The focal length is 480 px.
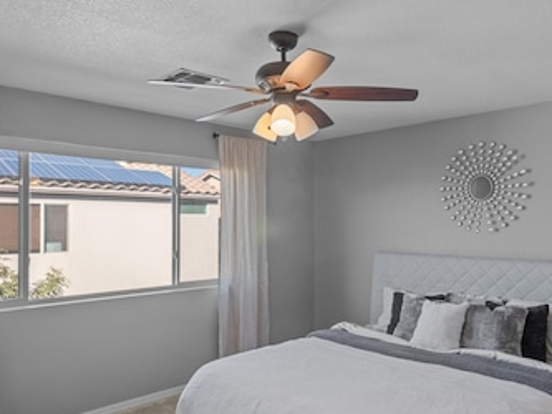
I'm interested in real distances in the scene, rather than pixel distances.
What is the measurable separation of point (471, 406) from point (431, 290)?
6.39 ft

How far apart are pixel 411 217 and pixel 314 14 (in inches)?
106

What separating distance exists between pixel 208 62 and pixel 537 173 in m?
2.58

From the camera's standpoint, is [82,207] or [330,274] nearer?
[82,207]

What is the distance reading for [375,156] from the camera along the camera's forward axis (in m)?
4.77

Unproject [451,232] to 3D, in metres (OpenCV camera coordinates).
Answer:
(1.55, 0.23, 4.12)

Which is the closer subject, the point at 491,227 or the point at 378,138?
the point at 491,227

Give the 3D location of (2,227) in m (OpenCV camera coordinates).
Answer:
(-1.94, 0.16, 3.59)

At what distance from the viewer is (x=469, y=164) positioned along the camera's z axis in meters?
4.00

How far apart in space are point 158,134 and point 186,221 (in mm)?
844

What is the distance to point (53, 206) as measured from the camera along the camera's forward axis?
402 centimetres

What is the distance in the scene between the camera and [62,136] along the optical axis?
3709mm

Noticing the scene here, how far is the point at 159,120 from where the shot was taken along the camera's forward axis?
423 centimetres

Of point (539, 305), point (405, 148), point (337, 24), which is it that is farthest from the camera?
point (405, 148)

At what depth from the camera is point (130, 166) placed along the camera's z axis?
170 inches

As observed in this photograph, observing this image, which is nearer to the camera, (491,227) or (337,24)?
(337,24)

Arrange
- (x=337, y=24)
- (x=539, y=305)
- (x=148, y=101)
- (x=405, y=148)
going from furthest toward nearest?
(x=405, y=148) → (x=148, y=101) → (x=539, y=305) → (x=337, y=24)

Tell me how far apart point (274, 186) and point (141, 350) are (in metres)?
2.01

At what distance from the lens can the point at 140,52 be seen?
8.98 feet

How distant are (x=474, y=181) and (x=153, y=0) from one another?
2.94m

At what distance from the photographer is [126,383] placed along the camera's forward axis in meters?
3.97

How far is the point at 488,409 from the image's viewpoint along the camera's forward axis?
216 centimetres

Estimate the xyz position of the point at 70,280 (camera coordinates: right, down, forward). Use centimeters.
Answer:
(-164, 60, 397)
